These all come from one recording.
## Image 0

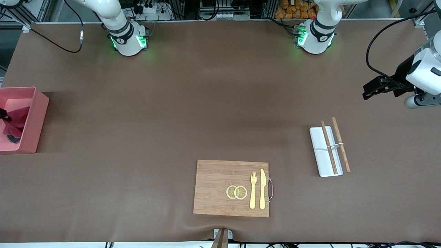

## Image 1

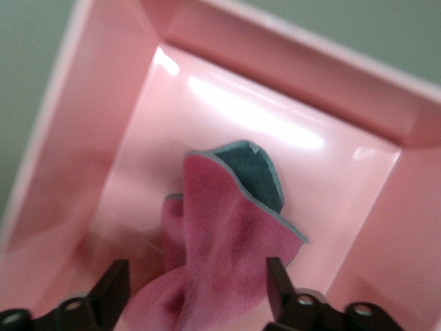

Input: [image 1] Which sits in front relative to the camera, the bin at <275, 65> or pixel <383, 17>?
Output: Of pixel <383, 17> and the bin at <275, 65>, the one nearer the lens is the bin at <275, 65>.
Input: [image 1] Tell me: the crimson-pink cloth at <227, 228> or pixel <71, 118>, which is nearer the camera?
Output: The nearer to the camera, of the crimson-pink cloth at <227, 228> and pixel <71, 118>, is pixel <71, 118>.
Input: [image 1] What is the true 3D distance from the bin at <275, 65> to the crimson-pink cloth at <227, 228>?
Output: The direct distance between the bin at <275, 65> and the crimson-pink cloth at <227, 228> works out to 4.8 in.
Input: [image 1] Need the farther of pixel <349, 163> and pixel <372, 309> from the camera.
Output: Ranking pixel <349, 163> and pixel <372, 309> by depth, the farther comes out as pixel <349, 163>.
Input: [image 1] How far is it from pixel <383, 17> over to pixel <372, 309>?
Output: A string stretched from pixel <383, 17> to pixel <372, 309> would measure 8.8 in.
